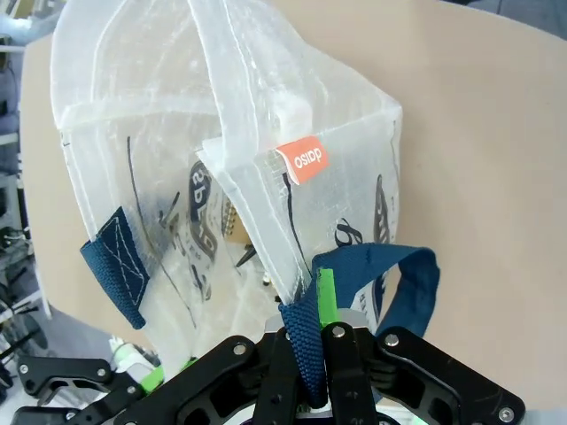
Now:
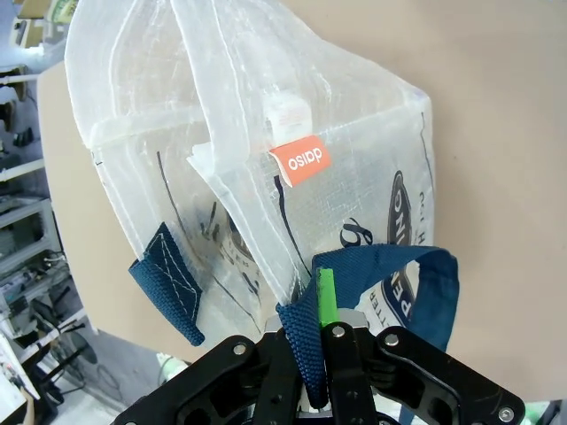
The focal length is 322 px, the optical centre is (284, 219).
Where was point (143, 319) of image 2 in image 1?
[100, 300]
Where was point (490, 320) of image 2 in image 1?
[441, 326]
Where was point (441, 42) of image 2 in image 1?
[418, 58]
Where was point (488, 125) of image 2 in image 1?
[453, 140]
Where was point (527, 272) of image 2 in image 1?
[480, 282]
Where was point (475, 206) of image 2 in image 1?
[433, 215]
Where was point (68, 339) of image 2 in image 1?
[21, 321]
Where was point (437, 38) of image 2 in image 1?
[415, 54]
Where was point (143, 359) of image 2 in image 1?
[92, 346]
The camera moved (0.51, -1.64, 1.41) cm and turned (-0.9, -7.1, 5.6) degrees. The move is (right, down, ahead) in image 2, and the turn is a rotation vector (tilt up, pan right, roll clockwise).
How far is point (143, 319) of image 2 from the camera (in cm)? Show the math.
In image 1: (100, 300)
Lens distortion: too large to triangulate
Depth ≈ 57.3 cm
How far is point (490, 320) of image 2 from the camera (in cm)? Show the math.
In image 1: (441, 326)
Lens distortion: too large to triangulate
Depth ≈ 35.9 cm
